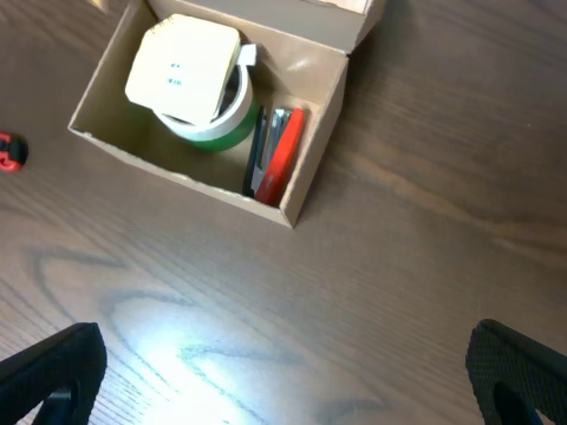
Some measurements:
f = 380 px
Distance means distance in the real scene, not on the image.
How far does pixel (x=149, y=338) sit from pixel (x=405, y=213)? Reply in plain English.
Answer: That's roughly 27.7cm.
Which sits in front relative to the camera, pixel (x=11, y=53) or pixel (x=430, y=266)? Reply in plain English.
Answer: Pixel (x=430, y=266) is in front.
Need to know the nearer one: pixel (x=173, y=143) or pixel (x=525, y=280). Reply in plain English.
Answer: Pixel (x=525, y=280) is closer to the camera.
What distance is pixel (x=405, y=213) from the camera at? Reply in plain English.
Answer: Somewhere near 36.9cm.
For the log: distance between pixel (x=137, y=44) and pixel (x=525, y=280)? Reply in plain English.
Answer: Best guess: 40.9cm.
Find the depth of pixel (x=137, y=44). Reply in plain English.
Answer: About 33.7cm.
